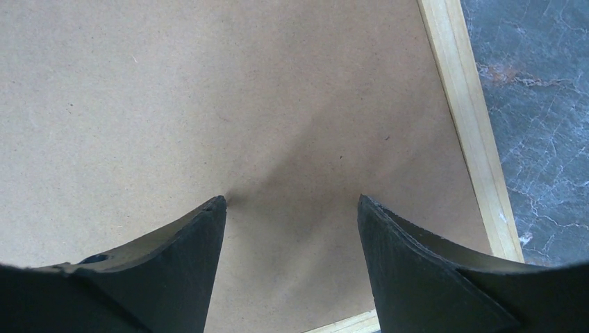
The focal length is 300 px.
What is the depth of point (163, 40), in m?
0.14
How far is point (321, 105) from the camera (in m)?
0.15
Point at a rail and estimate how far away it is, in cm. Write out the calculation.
Position in the image: (462, 104)
Edges: (458, 135), (490, 125)
Apparent size = sqrt((490 - 458)**2 + (135 - 125)**2) = 34 px
Actual size ~ 1.7 cm
Distance from the camera = focal length * actual size / apparent size = 300 * 1.7 / 34 = 15.0 cm
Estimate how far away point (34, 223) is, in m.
0.17
